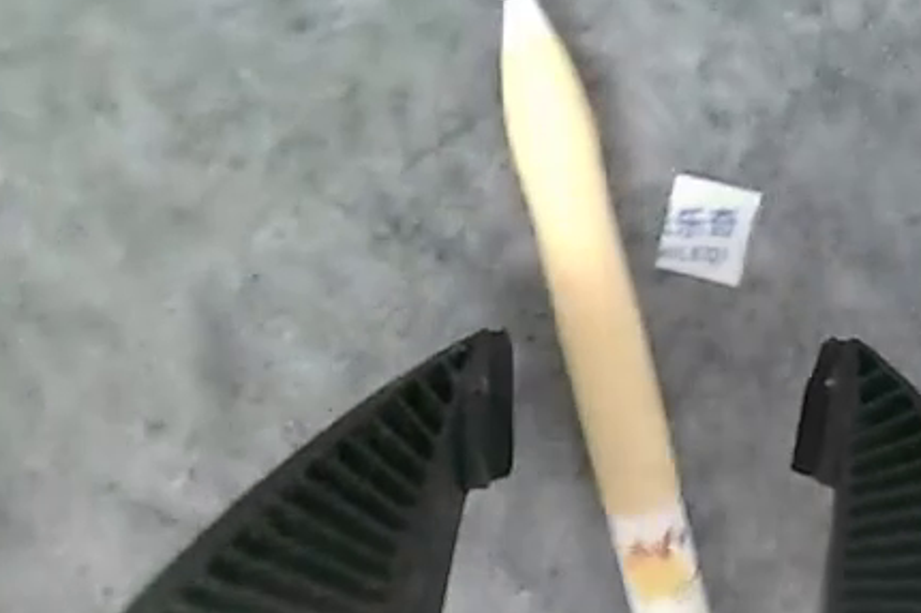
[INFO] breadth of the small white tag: 0.5 inches
